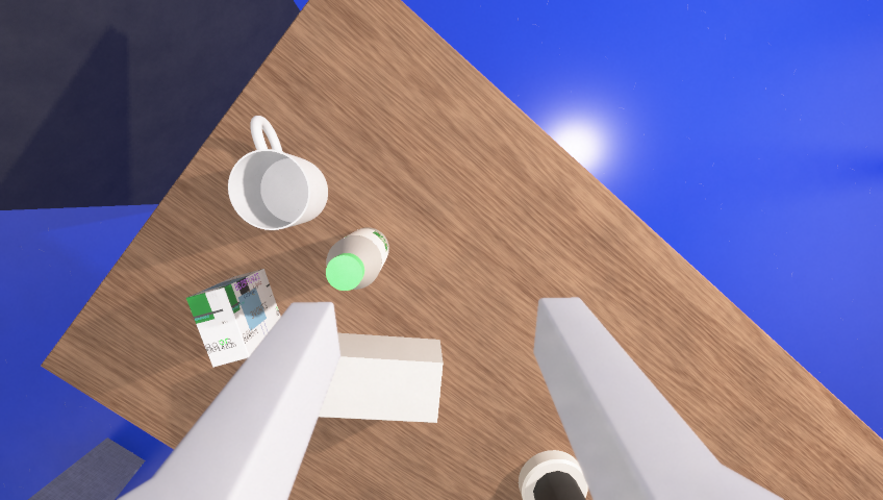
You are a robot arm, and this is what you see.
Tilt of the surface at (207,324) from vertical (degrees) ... 90
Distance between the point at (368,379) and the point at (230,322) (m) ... 0.149
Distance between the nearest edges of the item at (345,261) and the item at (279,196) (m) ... 0.043
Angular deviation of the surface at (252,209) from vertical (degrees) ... 0
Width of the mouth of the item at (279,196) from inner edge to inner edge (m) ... 0.074
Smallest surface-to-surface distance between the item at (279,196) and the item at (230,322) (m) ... 0.062
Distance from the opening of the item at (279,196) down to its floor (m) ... 0.067
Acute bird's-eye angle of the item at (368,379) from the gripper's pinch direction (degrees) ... 6
